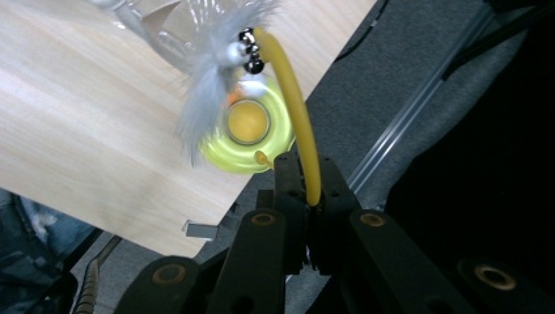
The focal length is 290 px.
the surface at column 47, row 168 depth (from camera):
0.347 meters
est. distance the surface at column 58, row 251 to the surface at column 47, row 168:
0.144 meters
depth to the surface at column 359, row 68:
1.111 meters
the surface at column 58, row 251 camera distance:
0.410 meters
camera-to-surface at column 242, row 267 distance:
0.056 meters
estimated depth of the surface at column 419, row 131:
1.254 meters
